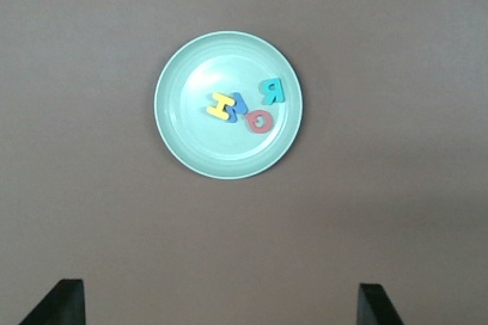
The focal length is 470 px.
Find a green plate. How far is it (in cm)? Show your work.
Location: (182, 109)
Edges: (153, 105), (303, 105)
Span in the image = 303 - 153 = 150 px
True span ≈ 20.1 cm
Depth = focal length · true span / span in the image = 470 · 20.1 / 150 = 63.0 cm
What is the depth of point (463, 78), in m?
0.640
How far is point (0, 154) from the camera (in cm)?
66.1
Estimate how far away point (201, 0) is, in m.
0.636
